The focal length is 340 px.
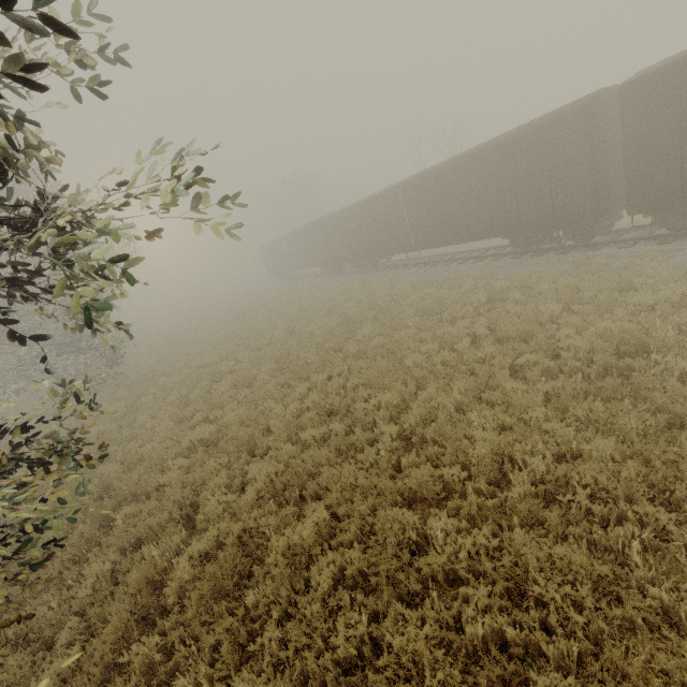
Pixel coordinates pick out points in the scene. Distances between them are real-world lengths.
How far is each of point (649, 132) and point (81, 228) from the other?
13.8 meters

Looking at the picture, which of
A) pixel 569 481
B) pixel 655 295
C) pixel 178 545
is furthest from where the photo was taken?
pixel 655 295

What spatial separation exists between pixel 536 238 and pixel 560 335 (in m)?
7.95

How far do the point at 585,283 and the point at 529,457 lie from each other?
8157 mm

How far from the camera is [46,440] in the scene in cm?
1504

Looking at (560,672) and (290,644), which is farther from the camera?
(290,644)

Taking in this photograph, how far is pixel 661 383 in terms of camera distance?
602cm

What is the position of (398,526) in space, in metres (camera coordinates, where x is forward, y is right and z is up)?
(4.46, 0.72, -2.37)

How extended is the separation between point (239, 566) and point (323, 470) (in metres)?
1.93

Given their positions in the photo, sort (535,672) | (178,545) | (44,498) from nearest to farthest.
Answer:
(535,672) → (44,498) → (178,545)

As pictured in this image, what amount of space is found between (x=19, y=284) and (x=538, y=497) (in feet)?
23.7

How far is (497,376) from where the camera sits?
296 inches

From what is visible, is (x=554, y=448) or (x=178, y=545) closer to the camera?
(x=554, y=448)

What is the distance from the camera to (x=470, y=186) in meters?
15.0

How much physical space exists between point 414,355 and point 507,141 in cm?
962

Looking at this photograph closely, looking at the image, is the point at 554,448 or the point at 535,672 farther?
the point at 554,448

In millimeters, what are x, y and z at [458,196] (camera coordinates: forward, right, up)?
(15758, 5294, 6722)

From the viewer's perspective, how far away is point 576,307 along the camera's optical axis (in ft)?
31.1

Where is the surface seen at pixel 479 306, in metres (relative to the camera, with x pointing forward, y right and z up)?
(12.36, 4.89, 1.33)

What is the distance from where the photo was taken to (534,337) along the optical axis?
834 centimetres

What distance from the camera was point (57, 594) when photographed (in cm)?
586

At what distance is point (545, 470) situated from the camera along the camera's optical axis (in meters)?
5.23

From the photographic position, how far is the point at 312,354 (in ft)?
43.5
